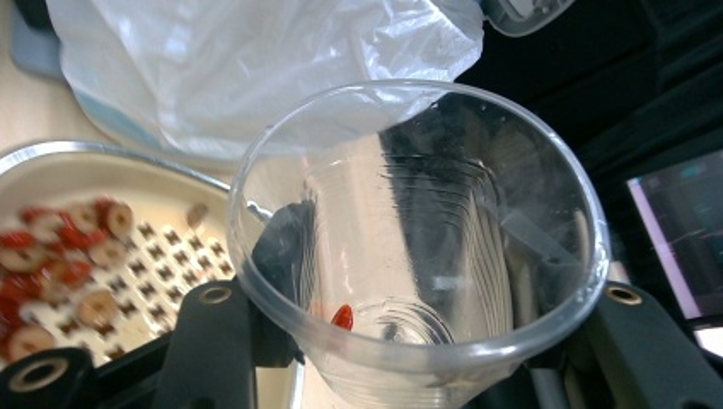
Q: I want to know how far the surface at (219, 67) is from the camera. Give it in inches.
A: 8.1 inches
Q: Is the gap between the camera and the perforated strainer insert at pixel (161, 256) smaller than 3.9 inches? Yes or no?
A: no
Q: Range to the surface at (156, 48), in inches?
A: 7.6 inches
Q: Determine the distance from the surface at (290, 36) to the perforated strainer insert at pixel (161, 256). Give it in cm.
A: 12.7 centimeters
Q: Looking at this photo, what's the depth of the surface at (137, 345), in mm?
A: 160 millimeters
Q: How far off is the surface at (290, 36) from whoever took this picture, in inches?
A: 7.4 inches
